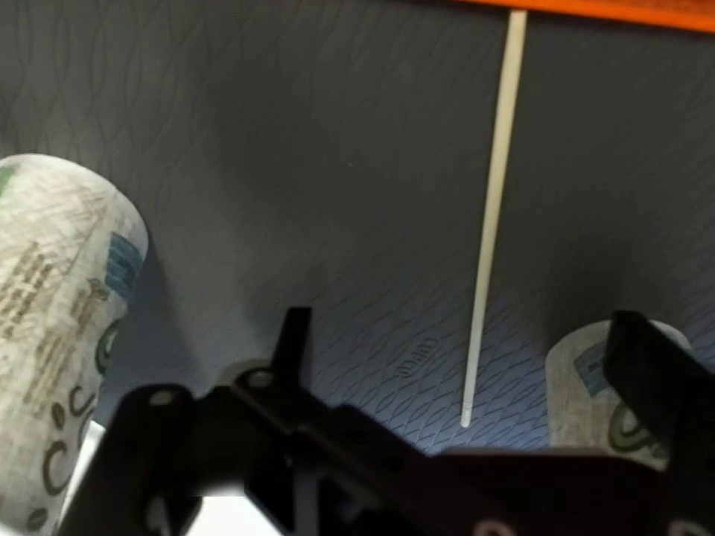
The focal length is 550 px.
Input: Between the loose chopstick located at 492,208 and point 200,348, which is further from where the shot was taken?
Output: point 200,348
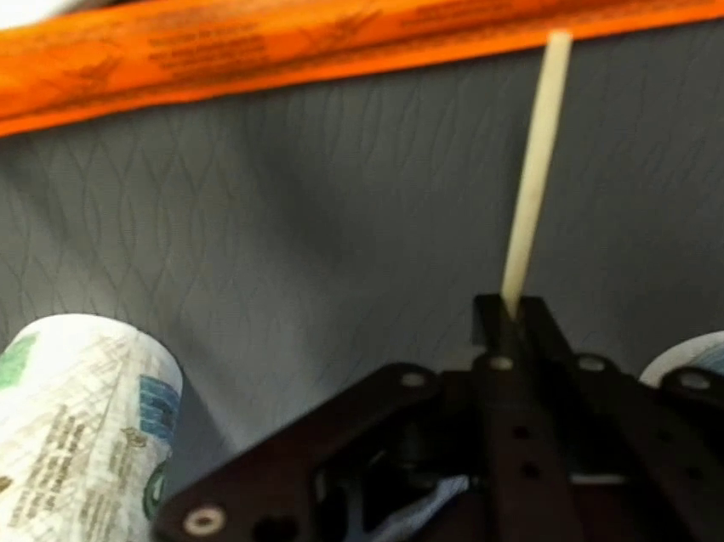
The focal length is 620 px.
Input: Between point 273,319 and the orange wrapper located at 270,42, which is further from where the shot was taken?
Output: point 273,319
